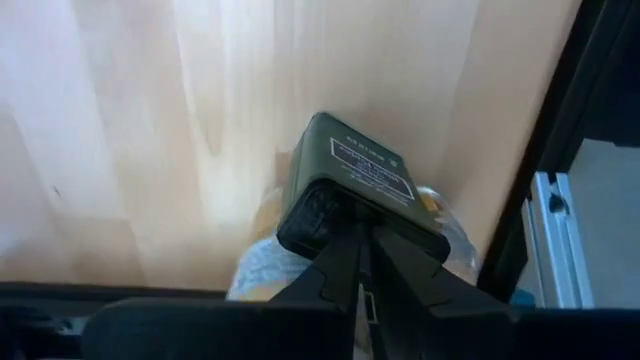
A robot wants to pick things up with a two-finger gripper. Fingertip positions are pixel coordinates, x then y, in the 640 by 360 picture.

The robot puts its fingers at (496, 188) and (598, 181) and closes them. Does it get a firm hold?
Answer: No

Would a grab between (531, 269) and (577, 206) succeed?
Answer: No

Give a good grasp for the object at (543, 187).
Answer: [[517, 239], [587, 243]]

